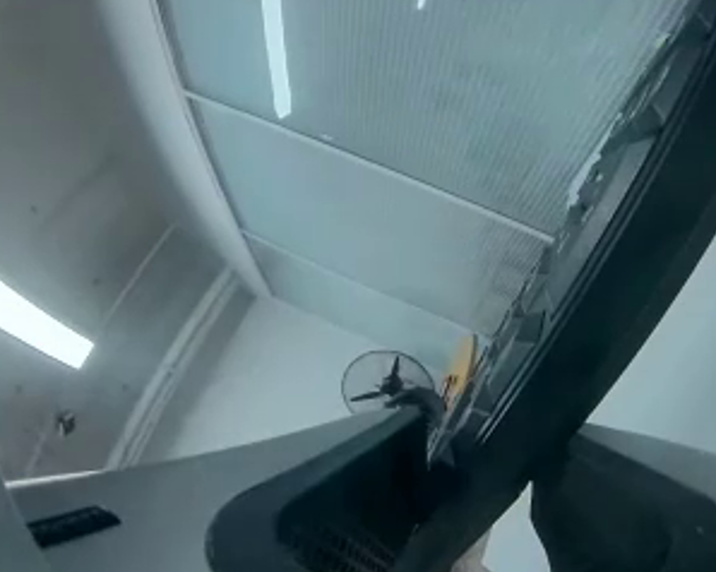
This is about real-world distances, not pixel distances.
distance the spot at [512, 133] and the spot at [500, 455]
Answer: 100.9cm or so.
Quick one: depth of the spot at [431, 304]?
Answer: It's 205.9cm away.
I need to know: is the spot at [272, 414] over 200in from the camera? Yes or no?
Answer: no
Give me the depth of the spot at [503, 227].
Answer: The camera is 122.8cm from the spot at [503, 227].
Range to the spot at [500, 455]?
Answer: Its depth is about 8.4cm.
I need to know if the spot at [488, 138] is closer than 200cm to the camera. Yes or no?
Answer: yes
